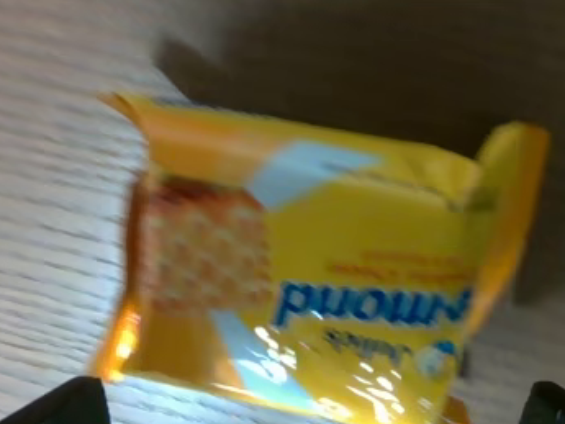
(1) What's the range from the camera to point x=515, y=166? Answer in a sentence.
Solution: Point x=515, y=166 sits 0.087m from the camera.
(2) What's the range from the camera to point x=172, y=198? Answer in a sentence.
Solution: Point x=172, y=198 sits 0.087m from the camera.
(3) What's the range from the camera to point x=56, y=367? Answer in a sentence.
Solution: Point x=56, y=367 sits 0.130m from the camera.
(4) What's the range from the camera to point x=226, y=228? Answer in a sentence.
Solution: Point x=226, y=228 sits 0.087m from the camera.
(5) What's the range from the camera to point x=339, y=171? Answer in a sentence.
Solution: Point x=339, y=171 sits 0.083m from the camera.
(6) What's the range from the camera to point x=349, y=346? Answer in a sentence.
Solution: Point x=349, y=346 sits 0.089m from the camera.
